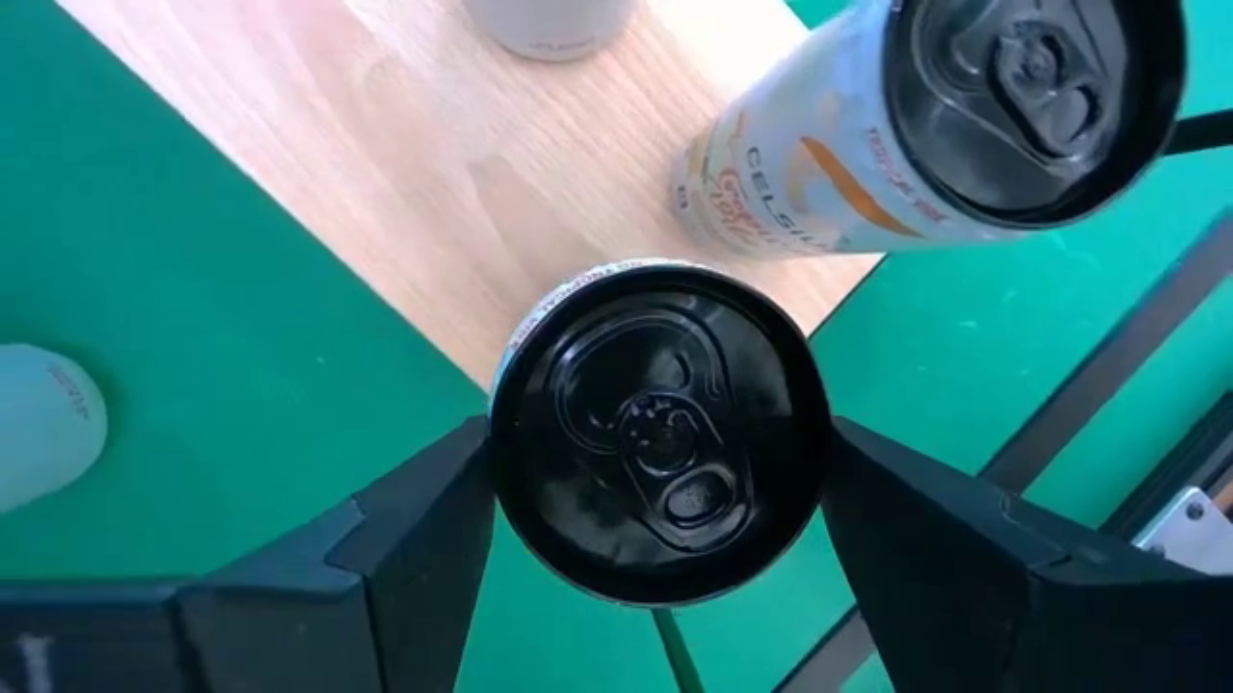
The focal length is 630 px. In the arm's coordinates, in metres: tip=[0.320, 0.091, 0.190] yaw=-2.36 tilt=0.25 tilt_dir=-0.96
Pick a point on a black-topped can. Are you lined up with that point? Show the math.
Black-topped can: pixel (657, 432)
Going straight down, the gripper lands at: (675, 455)
Gap right in the picture ≈ -0.004 m
Gap up in the picture ≈ 0.006 m
Picture right, in the arm's axes = (cos(yaw), sin(yaw)) = (cos(-2.36), sin(-2.36)) = (-0.710, -0.704)
Picture up, in the arm's axes = (-sin(yaw), cos(yaw)) = (0.704, -0.710)
Move = gap right × picture right + gap up × picture up = -0.004 × (-0.710, -0.704) + 0.006 × (0.704, -0.710) = (0.007, -0.001) m
Target = tip + move = (0.320, 0.091) + (0.007, -0.001) = (0.327, 0.090) m
Distance to move = √(0.007² + (-0.001)²) = 0.007 m
Lined up (within 0.02 m)? 0.007 < 0.02, so yes
